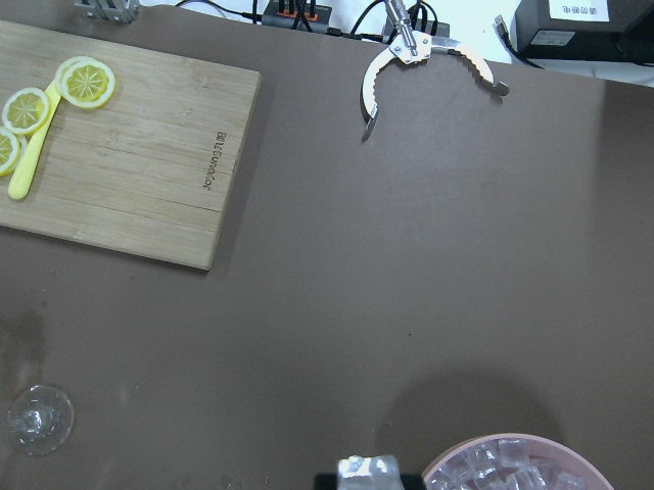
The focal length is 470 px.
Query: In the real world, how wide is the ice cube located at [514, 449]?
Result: 2.5 cm
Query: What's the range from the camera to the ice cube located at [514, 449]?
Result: 41.4 cm
